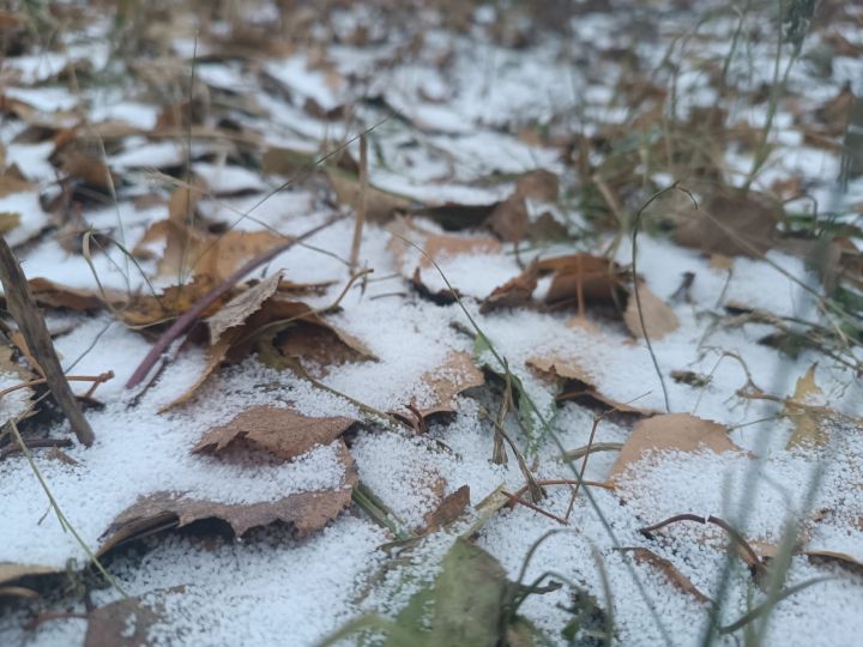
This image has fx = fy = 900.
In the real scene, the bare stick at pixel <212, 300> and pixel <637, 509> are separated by 131 mm, point to point.
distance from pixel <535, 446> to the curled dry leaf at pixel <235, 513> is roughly 80 mm
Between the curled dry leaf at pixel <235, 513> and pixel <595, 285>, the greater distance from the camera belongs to pixel <595, 285>.
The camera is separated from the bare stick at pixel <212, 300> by 260 mm.
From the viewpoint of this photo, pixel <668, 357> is 277 mm away.
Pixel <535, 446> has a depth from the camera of 238 mm.
